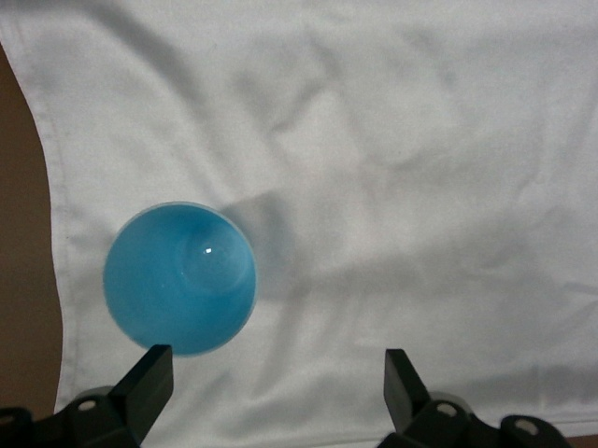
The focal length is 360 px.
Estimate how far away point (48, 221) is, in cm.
25.4
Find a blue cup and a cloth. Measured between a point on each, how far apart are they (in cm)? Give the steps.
Blue cup: pixel (181, 277), depth ≈ 25.5 cm
Cloth: pixel (397, 149), depth ≈ 25.8 cm
Difference in the image plane ≈ 17.8 cm
Depth difference = 25.8 - 25.5 = 0.3 cm
Distance = √(difference in the image plane² + depth difference²) = √(17.8² + 0.3²) = 17.8 cm
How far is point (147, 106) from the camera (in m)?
0.249
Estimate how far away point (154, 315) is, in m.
0.207
